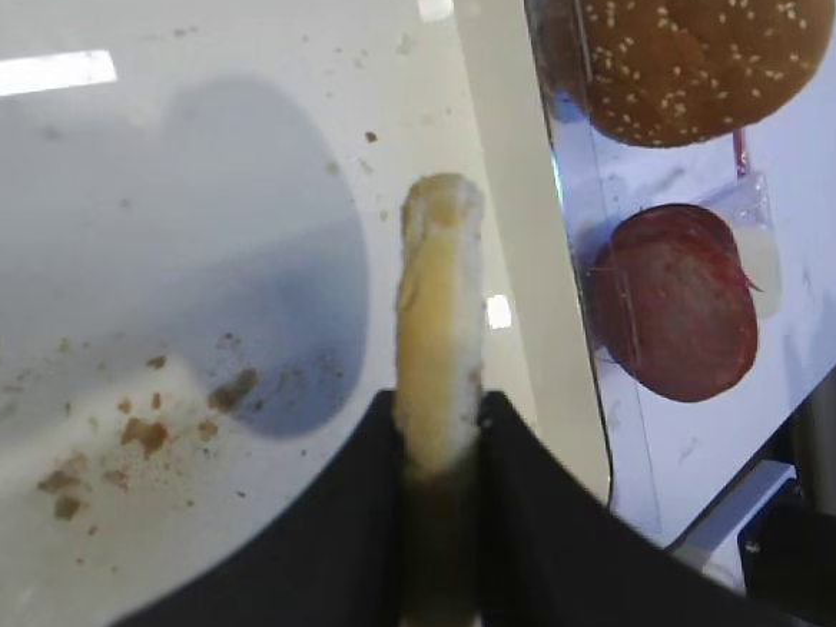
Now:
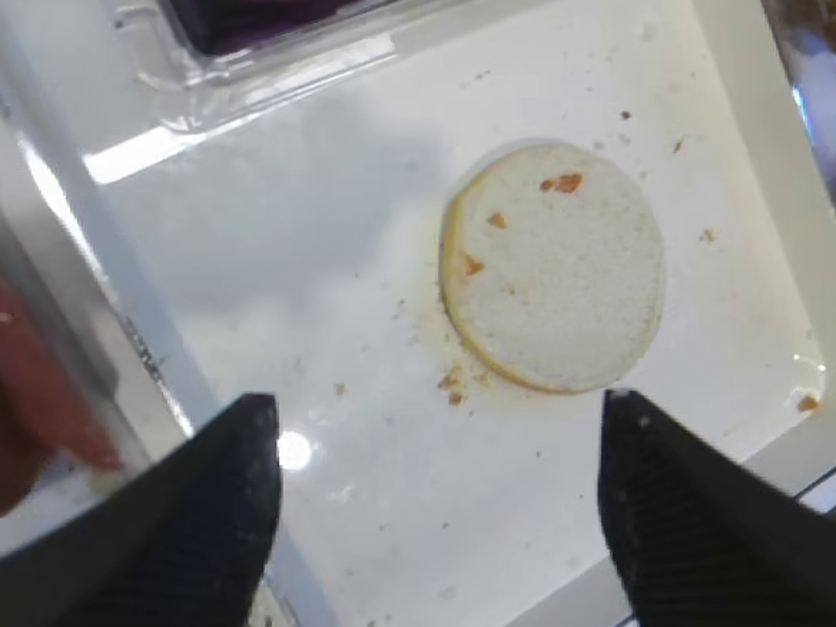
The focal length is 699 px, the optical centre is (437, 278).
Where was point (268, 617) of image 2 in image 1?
out of view
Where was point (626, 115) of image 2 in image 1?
[371, 137]
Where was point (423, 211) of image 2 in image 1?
[56, 207]
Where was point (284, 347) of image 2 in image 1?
out of view
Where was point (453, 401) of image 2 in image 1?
[67, 510]
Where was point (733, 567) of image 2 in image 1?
on the gripper
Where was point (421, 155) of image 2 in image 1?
[66, 122]
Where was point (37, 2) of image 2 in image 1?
out of view
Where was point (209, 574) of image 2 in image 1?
on the gripper
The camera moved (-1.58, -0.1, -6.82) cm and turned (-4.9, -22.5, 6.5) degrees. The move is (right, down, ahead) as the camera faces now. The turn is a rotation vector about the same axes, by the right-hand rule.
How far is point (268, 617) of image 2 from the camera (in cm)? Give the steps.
Match in image 1: out of view, so can't triangulate
Depth ≈ 24.3 cm
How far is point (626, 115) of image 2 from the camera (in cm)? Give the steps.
Match in image 1: (371, 137)
Lens distortion: small
Corrected for the turn = (371, 137) rotated by (4.9, 22.5, -6.5) degrees = (633, 59)
Disparity in y = 59 − 115 = -56 px
Pixels from centre = 59 − 278 = -219 px
Depth = (focal length × move down − pixels from centre × move ahead) / disparity = (699 × (-0.1) − (-219) × (-6.82)) / (-56) = (-69.9 − 1493.58) / (-56) = -1563.48 / (-56) = 27.9 cm
